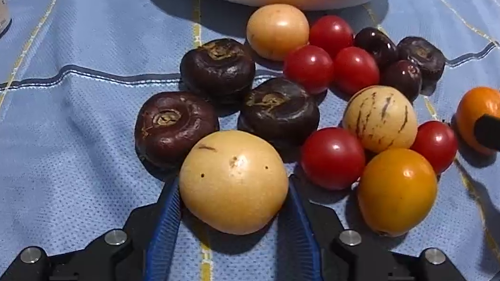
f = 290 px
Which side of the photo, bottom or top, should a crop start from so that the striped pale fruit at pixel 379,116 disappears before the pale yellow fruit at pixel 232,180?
top

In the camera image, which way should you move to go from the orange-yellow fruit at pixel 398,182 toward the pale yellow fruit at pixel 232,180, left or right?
left

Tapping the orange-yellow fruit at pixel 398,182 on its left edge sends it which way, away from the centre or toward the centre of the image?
away from the centre

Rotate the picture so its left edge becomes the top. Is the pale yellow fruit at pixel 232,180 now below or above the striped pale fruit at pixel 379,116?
above

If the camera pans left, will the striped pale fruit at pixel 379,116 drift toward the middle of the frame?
no

